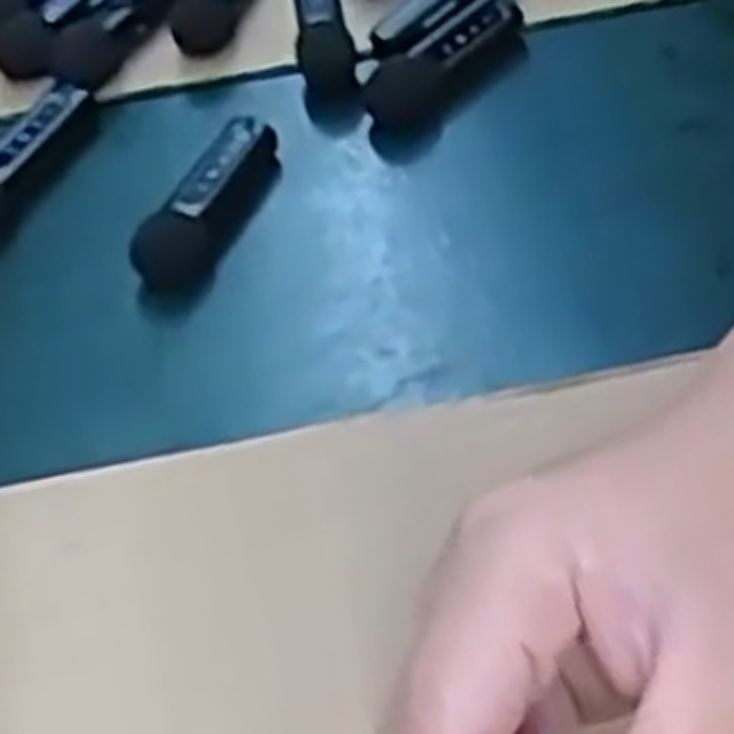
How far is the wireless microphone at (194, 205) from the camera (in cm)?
44.3
